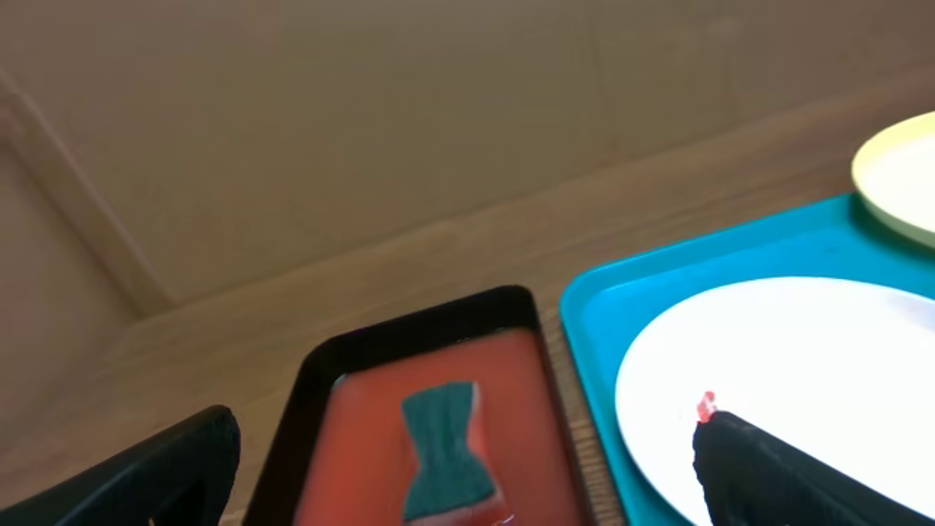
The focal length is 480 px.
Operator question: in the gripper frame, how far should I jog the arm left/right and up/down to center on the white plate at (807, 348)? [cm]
Right: 19.6 centimetres, down: 9.2 centimetres
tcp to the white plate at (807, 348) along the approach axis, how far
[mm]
153 millimetres
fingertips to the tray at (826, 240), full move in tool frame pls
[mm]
Right: 265 millimetres, down: 66 millimetres, forward: 252 millimetres
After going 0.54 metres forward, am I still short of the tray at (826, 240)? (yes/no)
No
